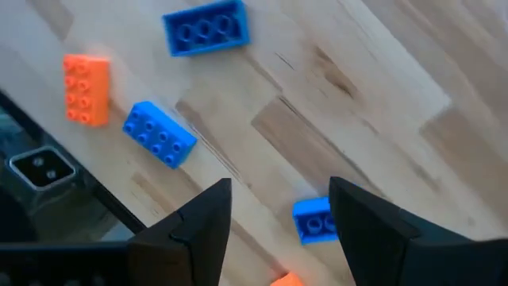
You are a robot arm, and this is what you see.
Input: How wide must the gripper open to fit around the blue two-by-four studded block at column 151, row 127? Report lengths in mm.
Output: ~36 millimetres.
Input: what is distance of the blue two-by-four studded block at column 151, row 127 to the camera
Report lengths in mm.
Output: ~239 millimetres.
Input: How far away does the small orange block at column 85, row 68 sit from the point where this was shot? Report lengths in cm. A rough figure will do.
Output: ~23 centimetres.
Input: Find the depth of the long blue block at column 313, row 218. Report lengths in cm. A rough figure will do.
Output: ~23 centimetres.
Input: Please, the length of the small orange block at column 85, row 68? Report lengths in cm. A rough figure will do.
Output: ~6 centimetres.
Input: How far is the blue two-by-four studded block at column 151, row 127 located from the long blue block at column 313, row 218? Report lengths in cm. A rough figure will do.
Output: ~17 centimetres.
